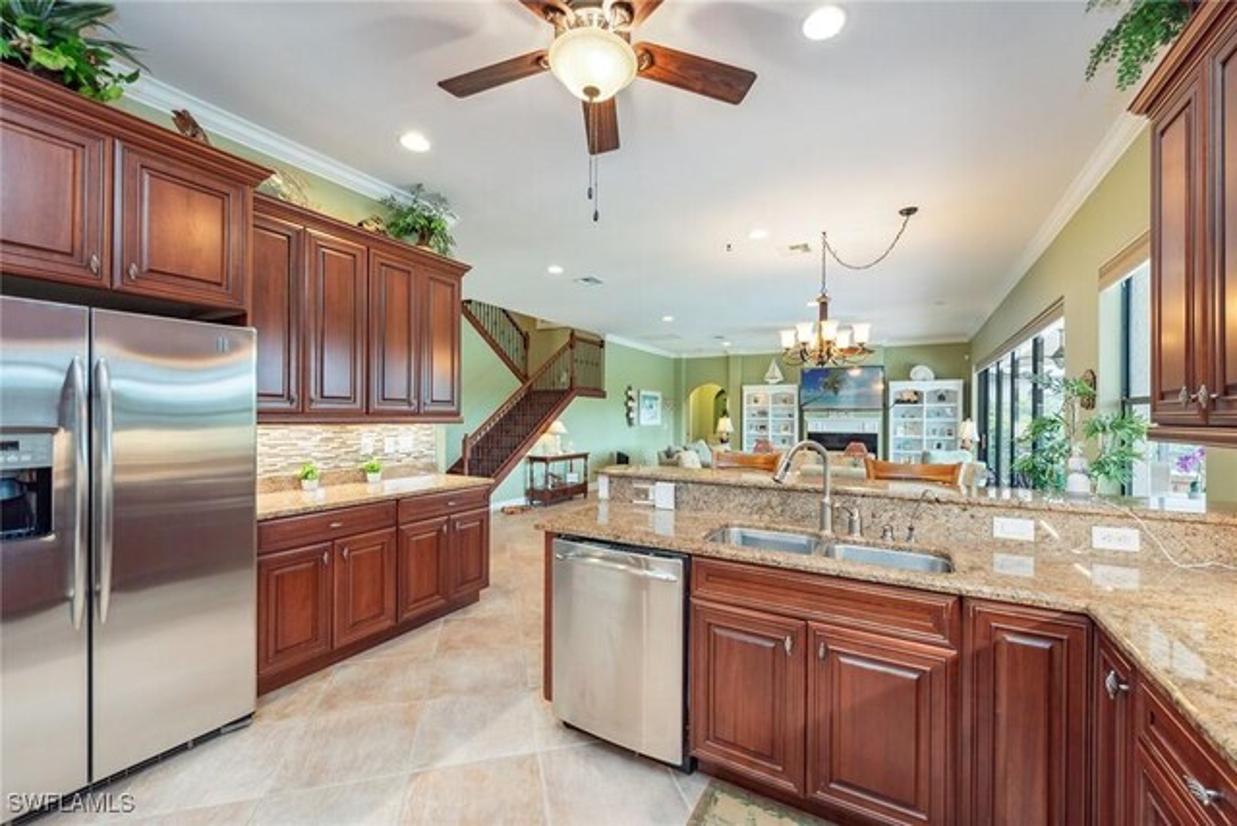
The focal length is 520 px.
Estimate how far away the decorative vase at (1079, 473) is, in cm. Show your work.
Edge pixels: (1078, 445), (1078, 496)
Real span ≈ 22.1 cm
Apparent span = 496 − 445 = 51 px
Depth = focal length × real span / apparent span = 520 × 22.1 / 51 = 225.3 cm
